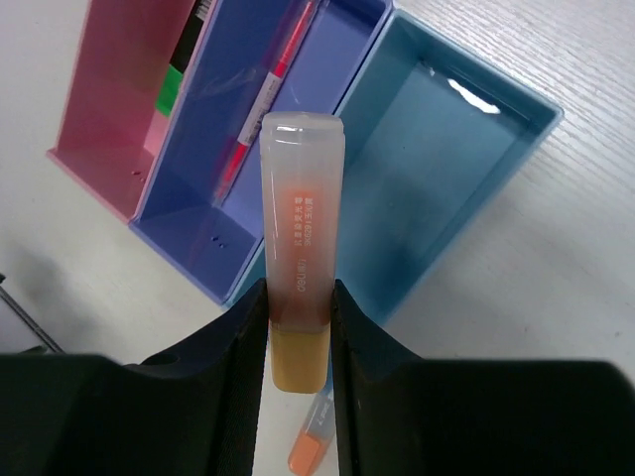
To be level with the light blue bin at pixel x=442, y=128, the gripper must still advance 104 mm.
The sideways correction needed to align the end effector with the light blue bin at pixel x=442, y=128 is 74 mm right.
